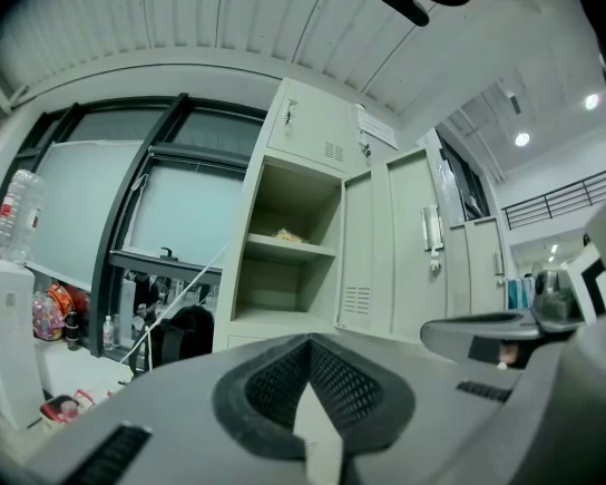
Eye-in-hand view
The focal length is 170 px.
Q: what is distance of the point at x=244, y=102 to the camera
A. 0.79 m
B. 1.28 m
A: B
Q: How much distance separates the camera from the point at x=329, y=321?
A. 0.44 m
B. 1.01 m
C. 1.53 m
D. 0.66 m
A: A
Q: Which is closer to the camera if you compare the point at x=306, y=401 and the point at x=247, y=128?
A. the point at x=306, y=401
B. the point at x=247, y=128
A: A
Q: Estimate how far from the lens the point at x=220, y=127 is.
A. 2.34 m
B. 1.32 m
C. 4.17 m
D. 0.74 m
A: B
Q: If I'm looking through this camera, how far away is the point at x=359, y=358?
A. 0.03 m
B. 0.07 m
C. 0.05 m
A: B
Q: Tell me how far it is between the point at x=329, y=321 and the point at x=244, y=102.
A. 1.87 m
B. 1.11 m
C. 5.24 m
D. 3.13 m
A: A
